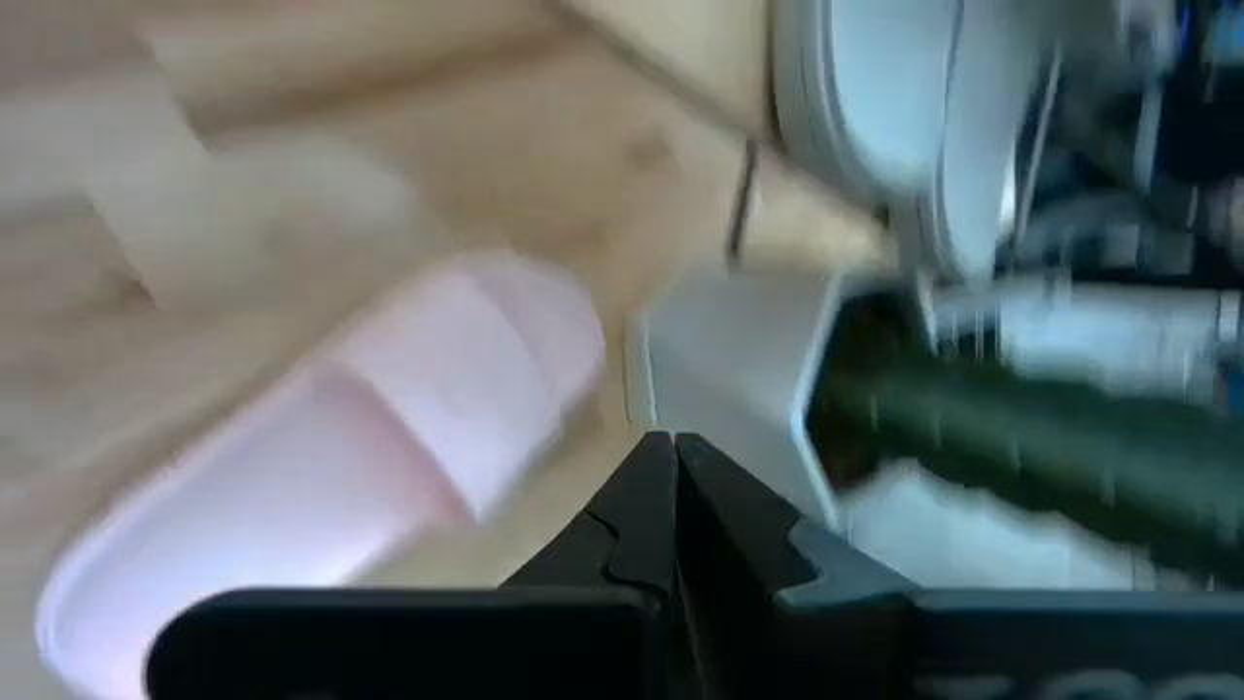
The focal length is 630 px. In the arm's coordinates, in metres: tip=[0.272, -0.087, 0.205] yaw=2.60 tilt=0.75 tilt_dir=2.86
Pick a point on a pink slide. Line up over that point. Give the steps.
Pink slide: pixel (378, 450)
Spot straight below the gripper: (313, 335)
Error right in the image: about 0.024 m
Error up in the image: about -0.057 m
Image right, in the arm's axes = (cos(yaw), sin(yaw)) = (cos(2.60), sin(2.60)) = (-0.857, 0.516)
Image up, in the arm's axes = (-sin(yaw), cos(yaw)) = (-0.516, -0.857)
Move = error right * image right + error up * image up = 0.024 * (-0.857, 0.516) + (-0.057) * (-0.516, -0.857) = (0.009, 0.061) m
New position = tip + move = (0.272, -0.087) + (0.009, 0.061) = (0.281, -0.026) m
Distance to move = sqrt(0.009^2 + 0.061^2) = 0.062 m
Lined up before moving (within 0.02 m)? 0.062 >= 0.02, so no
